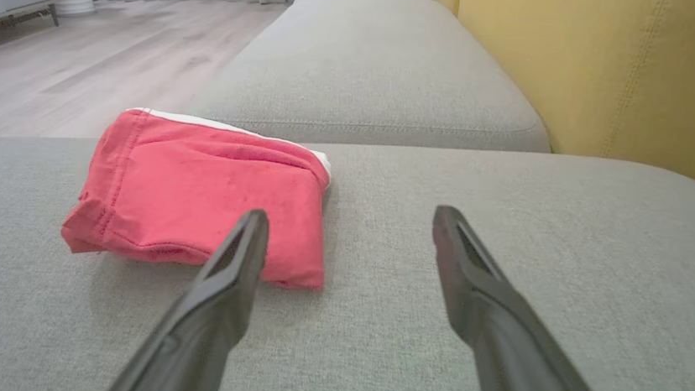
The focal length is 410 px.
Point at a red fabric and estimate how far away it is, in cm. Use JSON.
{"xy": [181, 176], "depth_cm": 26.1}
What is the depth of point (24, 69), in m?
1.901
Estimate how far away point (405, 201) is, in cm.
33.0
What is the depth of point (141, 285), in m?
0.244
